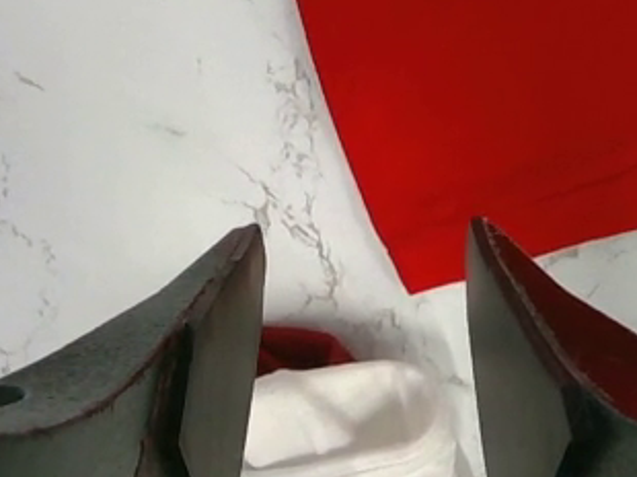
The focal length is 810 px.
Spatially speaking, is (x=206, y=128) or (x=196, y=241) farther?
(x=196, y=241)

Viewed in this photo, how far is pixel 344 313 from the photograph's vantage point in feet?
0.90

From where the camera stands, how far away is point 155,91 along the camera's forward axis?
244mm

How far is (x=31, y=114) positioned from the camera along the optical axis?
0.25 meters

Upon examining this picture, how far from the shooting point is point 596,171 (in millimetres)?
231

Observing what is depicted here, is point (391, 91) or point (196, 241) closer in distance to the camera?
point (391, 91)

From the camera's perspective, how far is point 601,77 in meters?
0.22

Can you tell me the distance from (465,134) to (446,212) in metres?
0.03

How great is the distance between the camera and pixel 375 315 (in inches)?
10.67

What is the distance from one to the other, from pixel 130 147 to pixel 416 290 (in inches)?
3.95

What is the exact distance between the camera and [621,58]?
0.22 m

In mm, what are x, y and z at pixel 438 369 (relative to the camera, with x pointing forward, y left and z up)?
(278, -41, -44)

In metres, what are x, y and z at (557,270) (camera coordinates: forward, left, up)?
(0.254, -0.076, -0.010)

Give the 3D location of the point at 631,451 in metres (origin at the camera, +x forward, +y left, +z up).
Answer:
(0.057, -0.022, -0.015)

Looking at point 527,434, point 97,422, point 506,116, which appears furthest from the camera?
point 506,116

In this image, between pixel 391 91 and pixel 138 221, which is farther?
pixel 138 221

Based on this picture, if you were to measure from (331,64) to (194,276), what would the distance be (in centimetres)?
12.3

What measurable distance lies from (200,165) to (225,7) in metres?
0.05

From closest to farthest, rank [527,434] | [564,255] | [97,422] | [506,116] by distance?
[97,422], [527,434], [506,116], [564,255]

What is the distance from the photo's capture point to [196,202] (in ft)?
0.85

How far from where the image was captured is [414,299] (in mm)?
266

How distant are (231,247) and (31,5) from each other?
0.14 m

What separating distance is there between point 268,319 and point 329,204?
1.92 inches
